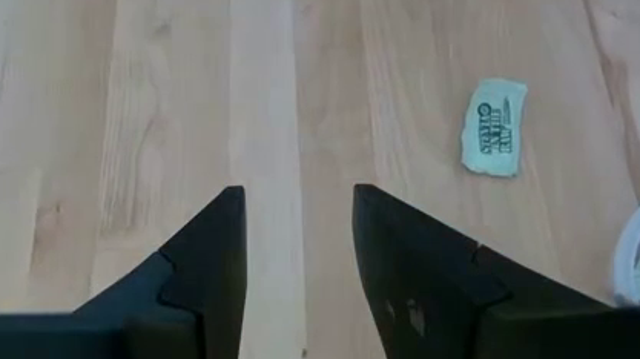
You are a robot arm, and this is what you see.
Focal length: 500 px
length (the pale green sachet at (x=493, y=118)) (inches) = 2.3
